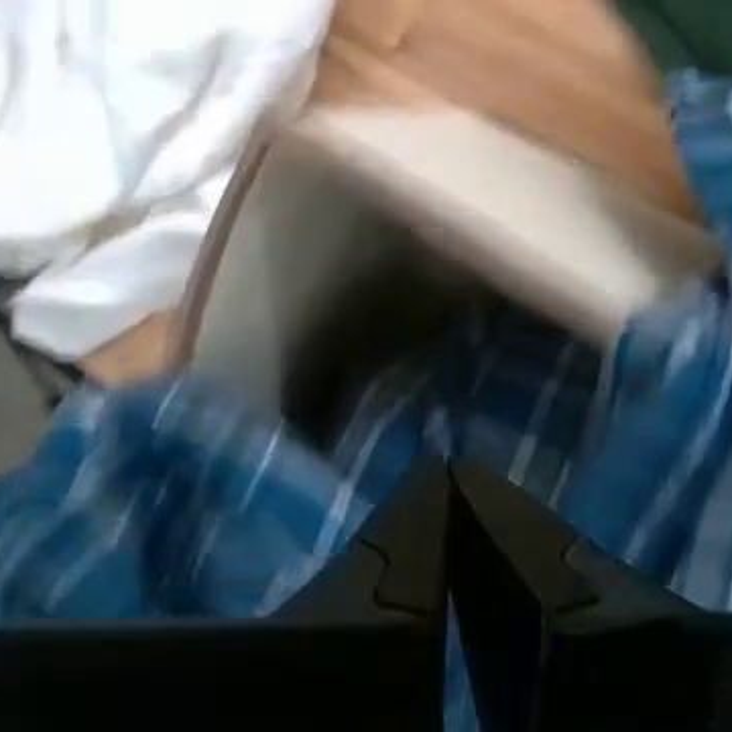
If the camera turned toward the dark green garment at (724,37) and badly overshot, from which edge of the view would the dark green garment at (724,37) leave, left or right? Return JSON. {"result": "left"}
If the image were rotated by four quarter turns, would the plaid shirt at (724,444) sit on the left or right? Return JSON. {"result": "right"}
